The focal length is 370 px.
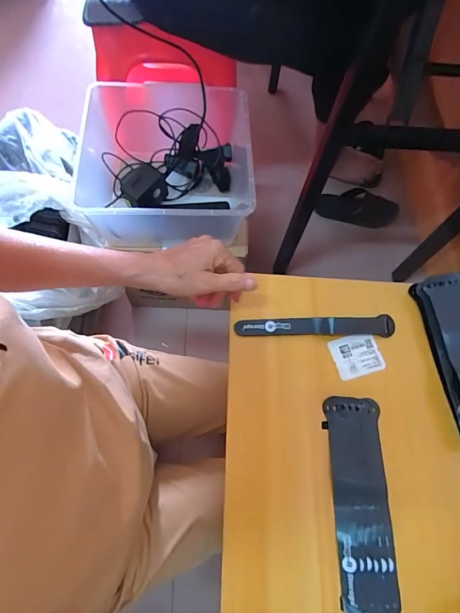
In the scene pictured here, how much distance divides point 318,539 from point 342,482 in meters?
0.06

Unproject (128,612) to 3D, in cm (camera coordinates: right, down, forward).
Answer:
(-20.5, 61.7, 74.2)

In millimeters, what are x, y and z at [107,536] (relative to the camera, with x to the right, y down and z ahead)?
(-108, 203, 325)

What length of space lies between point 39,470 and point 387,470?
33.8 centimetres

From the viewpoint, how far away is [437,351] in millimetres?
441

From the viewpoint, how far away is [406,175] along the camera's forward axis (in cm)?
119.3

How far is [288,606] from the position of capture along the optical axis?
34.6 cm

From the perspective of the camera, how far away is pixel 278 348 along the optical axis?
1.444 feet

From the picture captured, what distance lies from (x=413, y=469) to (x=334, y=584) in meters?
0.14

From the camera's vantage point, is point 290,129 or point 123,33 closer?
point 123,33

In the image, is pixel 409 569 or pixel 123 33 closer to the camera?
pixel 409 569

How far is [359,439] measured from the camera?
40.4 centimetres

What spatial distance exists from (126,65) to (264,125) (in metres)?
0.82

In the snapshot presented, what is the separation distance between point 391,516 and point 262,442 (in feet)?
0.48

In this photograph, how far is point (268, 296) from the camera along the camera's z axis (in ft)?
1.52

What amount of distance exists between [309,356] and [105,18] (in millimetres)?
725

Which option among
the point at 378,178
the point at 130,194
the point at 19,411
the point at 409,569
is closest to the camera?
the point at 19,411

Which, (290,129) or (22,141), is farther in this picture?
(290,129)

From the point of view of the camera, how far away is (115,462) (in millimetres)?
360

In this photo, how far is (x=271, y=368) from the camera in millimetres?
434

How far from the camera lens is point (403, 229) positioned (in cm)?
116.7

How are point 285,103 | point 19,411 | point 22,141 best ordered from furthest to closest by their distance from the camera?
point 285,103 > point 22,141 > point 19,411

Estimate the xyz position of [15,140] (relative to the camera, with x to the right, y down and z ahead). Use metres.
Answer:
(-0.471, -0.365, 0.807)
